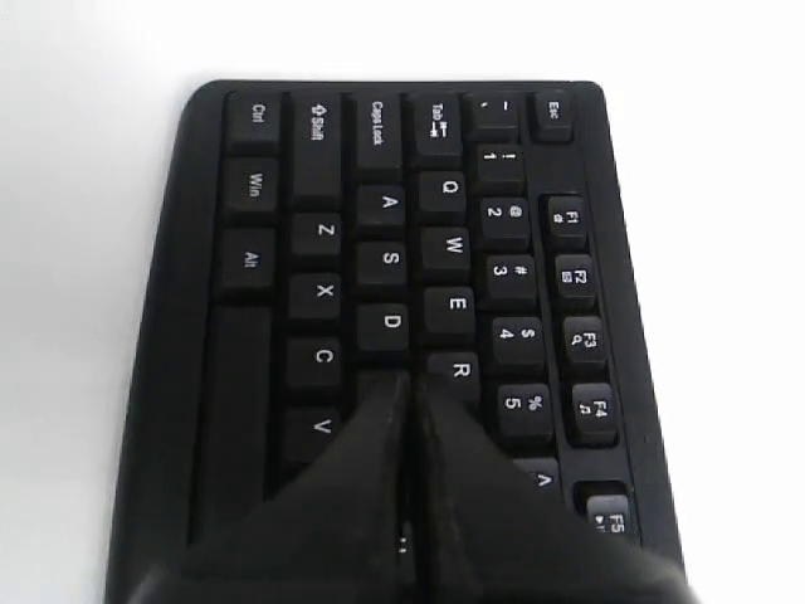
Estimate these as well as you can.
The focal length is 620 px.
Question: How much do the fingers need to go left or right to get in line with the keyboard at (356, 232)?
Answer: 14 mm left

Question: Tell me the sideways offset of the key at (317, 110) relative to the end effector.
a. 27 mm right
b. 27 mm left
Answer: b. 27 mm left

Question: Along the approach axis, how far is the key at (317, 110) ahead of the jaws?
a. 59 mm
b. 34 mm
c. 102 mm
Answer: c. 102 mm

Question: find the forward offset of the keyboard at (356, 232) from the fingertips along the tool axis
a. 40 mm
b. 148 mm
c. 77 mm
d. 21 mm
Answer: c. 77 mm

